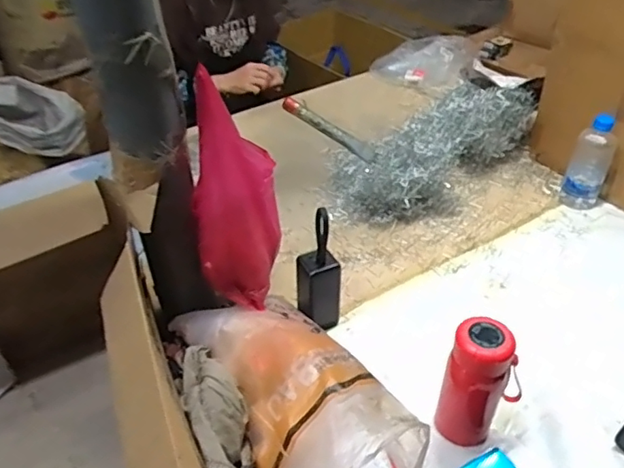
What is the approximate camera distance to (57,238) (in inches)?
28.50

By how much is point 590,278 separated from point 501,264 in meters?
0.147

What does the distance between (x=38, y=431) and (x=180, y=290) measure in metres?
0.268

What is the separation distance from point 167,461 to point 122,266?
0.848 feet

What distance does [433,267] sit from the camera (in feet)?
3.165

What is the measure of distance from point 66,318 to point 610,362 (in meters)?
0.807

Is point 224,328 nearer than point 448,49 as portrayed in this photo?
Yes

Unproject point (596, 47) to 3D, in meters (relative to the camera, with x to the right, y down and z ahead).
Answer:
(0.506, -0.332, 0.994)

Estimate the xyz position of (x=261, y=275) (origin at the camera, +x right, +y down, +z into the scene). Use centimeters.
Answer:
(-6.8, 5.5, 73.1)

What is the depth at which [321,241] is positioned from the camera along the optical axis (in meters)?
0.770

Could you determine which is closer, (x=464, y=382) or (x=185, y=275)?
(x=464, y=382)

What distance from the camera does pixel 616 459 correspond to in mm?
686

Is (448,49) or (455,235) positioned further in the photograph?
(448,49)

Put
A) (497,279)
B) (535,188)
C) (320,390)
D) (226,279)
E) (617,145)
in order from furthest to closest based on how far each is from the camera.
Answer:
1. (535,188)
2. (617,145)
3. (497,279)
4. (226,279)
5. (320,390)

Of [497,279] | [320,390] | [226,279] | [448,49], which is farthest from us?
[448,49]

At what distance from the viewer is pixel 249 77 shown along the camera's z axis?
1.412 metres

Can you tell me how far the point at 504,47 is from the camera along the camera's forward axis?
1.663 metres

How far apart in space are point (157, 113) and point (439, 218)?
63.1 cm

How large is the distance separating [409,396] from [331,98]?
941 mm

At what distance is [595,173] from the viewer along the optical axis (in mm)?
1074

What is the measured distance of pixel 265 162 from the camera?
71.4 cm

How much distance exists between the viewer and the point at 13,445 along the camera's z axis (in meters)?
0.713

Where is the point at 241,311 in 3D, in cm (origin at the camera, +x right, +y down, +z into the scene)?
(-9.5, 10.4, 73.4)
